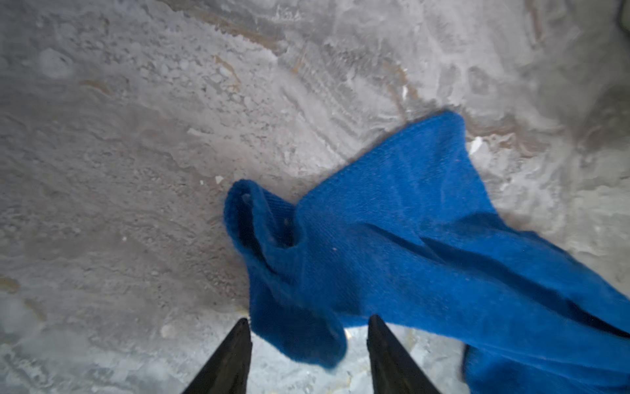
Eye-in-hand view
Operator: How much is the distance from the blue towel at 409,239 to pixel 553,142? Answer in inches. Just the number.
Robot: 5.7
Operator: Give me the direct distance from pixel 363,51 to pixel 439,13. Answer in inches. Just the number.
Robot: 2.2
Operator: Assess if pixel 125,89 is at a larger distance from the camera than pixel 439,13.
Robot: No
Operator: Tell me how far into the scene the blue towel at 409,239 sits, measured from the camera. Answer in inches. Just the number.
Robot: 5.0
Operator: From the camera, how far is pixel 291,65? Answer in inches. Just the number.
Robot: 4.2
Operator: in the picture how much farther away pixel 414,64 is than pixel 238,77
Answer in inches. Just the number.
Robot: 1.0
Operator: closer one? pixel 363,51 / pixel 553,142
Robot: pixel 363,51
